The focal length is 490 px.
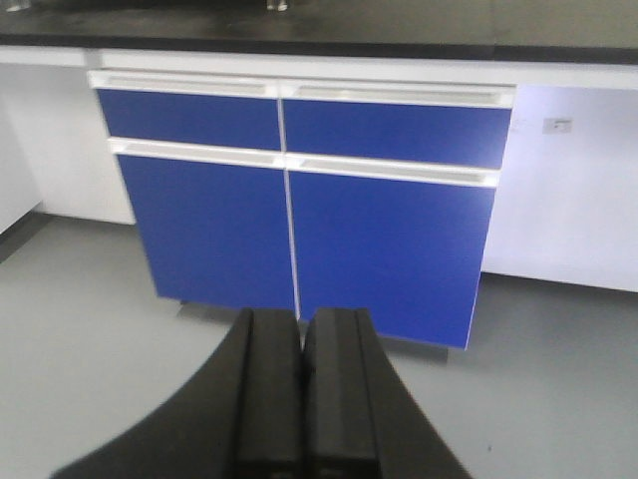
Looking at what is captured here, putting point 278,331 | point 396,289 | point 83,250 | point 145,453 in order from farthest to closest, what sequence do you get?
1. point 83,250
2. point 396,289
3. point 278,331
4. point 145,453

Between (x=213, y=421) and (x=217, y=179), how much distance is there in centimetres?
96.2

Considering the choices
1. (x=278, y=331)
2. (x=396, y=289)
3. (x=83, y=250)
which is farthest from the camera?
(x=83, y=250)

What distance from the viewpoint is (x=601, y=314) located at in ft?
4.388

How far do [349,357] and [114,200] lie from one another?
65.61 inches

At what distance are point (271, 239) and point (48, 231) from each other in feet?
3.688

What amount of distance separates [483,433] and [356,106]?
77.1cm

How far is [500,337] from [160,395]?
870mm

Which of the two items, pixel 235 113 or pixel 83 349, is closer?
pixel 235 113

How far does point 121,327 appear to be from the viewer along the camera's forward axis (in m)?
1.393

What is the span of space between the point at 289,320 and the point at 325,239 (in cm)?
92.1

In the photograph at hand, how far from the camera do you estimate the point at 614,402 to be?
1128 millimetres

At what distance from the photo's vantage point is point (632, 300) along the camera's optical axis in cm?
136.1

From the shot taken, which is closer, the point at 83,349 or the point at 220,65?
the point at 220,65

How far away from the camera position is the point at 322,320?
10.8 cm

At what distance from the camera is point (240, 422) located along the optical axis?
3.10 inches

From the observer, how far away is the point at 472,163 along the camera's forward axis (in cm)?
84.1

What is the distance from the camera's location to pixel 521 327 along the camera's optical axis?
1.314 metres

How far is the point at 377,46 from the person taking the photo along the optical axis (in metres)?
0.769

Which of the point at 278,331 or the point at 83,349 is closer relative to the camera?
the point at 278,331

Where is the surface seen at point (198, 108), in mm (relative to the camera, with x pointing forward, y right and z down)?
(926, -204, -205)

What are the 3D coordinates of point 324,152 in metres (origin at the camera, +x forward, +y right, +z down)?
(0.909, 0.032, -0.121)

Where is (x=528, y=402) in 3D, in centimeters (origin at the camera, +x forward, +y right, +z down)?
(114.4, 51.1, 42.7)
